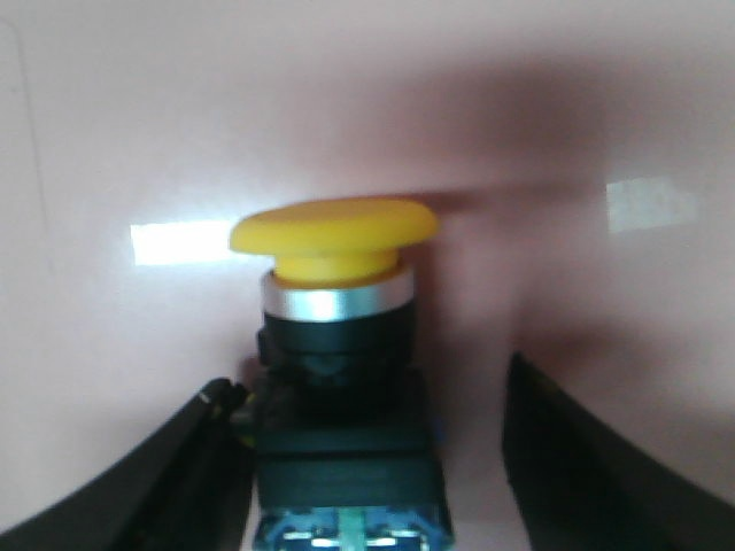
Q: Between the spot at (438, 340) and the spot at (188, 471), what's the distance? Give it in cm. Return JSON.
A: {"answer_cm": 6.4}
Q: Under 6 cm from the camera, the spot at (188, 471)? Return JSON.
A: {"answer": false}
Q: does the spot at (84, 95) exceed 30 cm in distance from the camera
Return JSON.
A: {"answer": false}
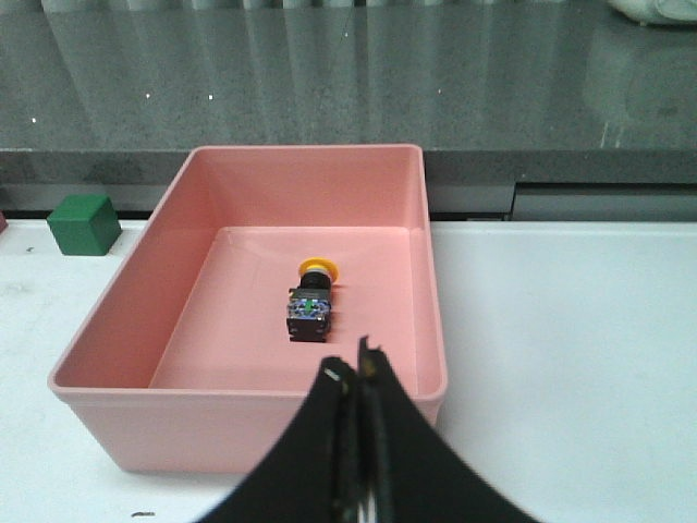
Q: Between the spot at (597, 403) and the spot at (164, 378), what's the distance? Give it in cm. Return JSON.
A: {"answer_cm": 34.3}
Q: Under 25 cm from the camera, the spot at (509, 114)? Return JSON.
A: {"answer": false}
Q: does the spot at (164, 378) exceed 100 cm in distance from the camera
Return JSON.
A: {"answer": false}
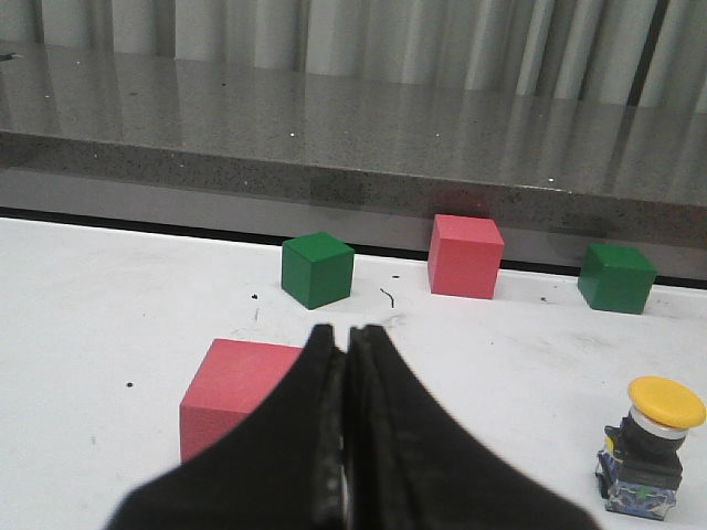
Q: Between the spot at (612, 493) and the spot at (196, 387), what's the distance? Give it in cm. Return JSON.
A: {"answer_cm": 24.1}
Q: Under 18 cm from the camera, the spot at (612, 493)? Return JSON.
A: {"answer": false}
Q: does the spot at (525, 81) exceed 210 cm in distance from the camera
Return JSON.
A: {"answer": false}
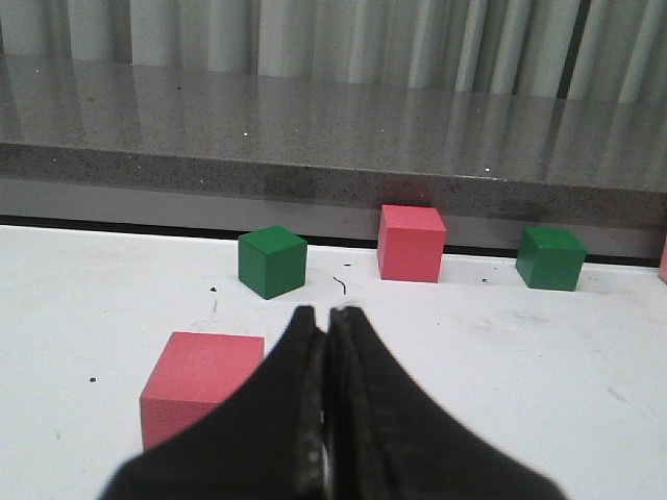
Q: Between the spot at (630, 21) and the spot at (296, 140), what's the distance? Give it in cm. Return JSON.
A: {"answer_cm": 88.0}
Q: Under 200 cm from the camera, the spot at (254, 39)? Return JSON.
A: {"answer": true}
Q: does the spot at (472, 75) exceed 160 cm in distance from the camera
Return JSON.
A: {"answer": false}
